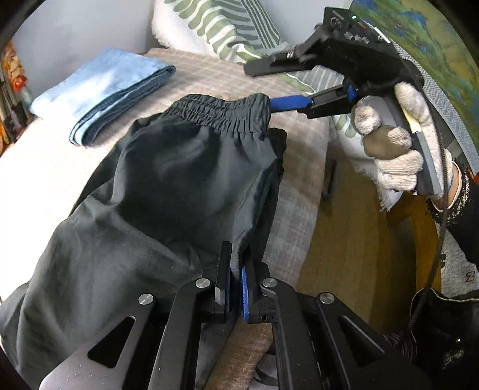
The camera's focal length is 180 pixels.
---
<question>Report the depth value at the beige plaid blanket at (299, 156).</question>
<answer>9.6 inches.</answer>
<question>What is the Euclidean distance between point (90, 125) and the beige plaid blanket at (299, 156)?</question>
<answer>11.7 inches.</answer>
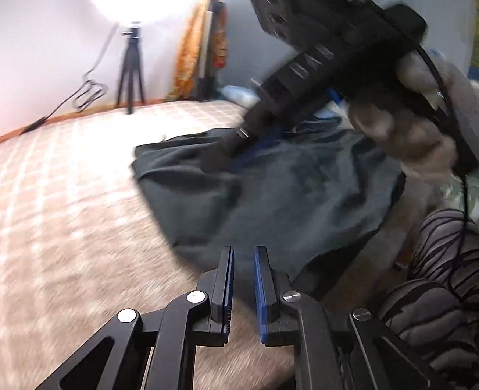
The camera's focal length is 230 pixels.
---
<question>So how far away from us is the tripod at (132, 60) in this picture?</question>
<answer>16.4 inches.</answer>
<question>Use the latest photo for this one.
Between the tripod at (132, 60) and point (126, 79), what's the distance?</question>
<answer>1.9 inches.</answer>
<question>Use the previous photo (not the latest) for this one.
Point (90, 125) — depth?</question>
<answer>7.0 inches.</answer>
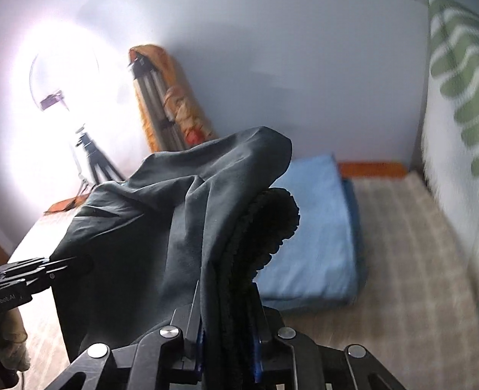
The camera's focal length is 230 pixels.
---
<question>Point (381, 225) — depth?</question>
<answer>12.5 inches.</answer>
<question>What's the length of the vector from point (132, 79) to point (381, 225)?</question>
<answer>19.8 inches.</answer>
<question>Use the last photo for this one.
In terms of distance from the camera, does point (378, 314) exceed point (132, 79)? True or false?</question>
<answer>False.</answer>
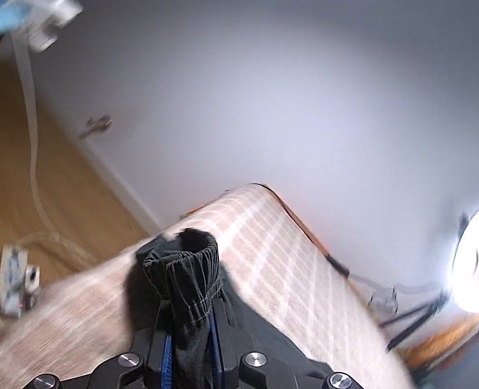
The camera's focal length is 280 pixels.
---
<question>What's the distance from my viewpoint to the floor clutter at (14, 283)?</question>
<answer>13.1 inches.</answer>
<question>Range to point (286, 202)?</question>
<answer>24.2 inches.</answer>
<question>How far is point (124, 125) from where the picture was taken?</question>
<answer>27.6 inches.</answer>
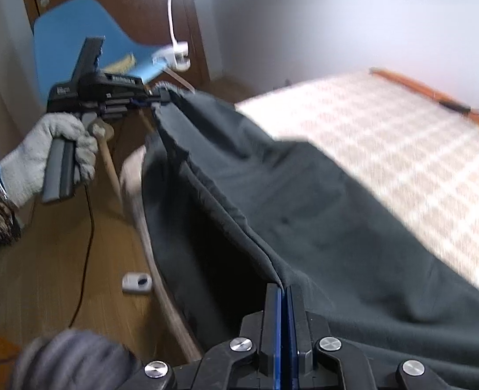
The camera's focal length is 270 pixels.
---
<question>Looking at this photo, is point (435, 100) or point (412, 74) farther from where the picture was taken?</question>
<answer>Point (412, 74).</answer>
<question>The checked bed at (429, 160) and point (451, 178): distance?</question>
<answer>1.6 inches.</answer>
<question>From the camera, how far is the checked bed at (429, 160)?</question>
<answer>11.8 inches.</answer>
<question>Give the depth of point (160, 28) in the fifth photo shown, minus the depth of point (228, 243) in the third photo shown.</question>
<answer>44.4 inches.</answer>
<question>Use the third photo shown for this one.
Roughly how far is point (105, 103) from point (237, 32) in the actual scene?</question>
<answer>13.3 inches.</answer>
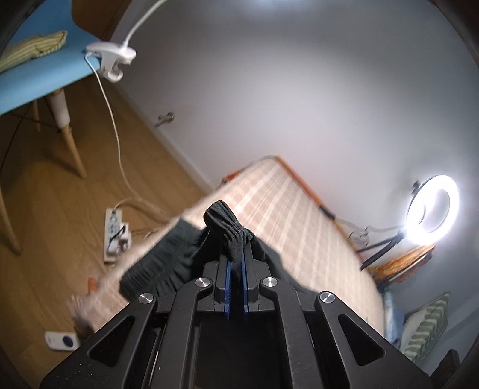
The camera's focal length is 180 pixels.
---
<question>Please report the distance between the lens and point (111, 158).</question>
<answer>22.4 inches.</answer>
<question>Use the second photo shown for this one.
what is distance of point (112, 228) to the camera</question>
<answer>7.7 inches.</answer>
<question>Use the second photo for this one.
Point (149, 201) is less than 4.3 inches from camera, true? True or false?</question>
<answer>False.</answer>
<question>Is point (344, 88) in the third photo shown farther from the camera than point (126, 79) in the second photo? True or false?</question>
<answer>False.</answer>
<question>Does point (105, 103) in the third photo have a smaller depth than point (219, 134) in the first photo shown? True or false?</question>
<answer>False.</answer>
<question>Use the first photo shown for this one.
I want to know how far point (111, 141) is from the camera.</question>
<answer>7.9 inches.</answer>
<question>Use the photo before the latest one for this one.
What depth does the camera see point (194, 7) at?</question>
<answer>48.8 inches.</answer>
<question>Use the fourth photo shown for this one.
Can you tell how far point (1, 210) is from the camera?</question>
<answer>16.6 inches.</answer>
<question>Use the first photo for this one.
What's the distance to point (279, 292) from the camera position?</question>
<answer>2.9 inches.</answer>
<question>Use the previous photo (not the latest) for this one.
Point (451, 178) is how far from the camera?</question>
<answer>10.7 inches.</answer>
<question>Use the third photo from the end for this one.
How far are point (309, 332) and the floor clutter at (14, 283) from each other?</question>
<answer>18.2 inches.</answer>
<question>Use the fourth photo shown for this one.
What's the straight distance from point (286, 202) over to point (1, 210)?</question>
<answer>24.6 inches.</answer>
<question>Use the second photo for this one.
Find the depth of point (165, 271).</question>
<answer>6.7 inches.</answer>
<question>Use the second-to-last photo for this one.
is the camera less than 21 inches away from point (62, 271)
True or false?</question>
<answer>False.</answer>
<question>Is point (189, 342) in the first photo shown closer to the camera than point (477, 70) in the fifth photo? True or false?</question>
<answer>True.</answer>
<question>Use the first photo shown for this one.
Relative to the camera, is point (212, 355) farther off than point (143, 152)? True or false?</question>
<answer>False.</answer>
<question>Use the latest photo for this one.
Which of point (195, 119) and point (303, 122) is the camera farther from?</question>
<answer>Point (195, 119).</answer>
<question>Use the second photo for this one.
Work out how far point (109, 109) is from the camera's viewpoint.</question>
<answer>18.2 inches.</answer>
